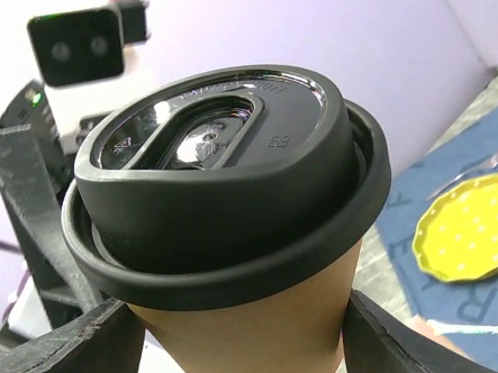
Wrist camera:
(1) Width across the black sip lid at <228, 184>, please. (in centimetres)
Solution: 7.9 cm
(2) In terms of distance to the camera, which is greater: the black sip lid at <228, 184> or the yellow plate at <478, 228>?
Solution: the yellow plate
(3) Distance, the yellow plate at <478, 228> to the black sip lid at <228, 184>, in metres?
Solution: 0.689 m
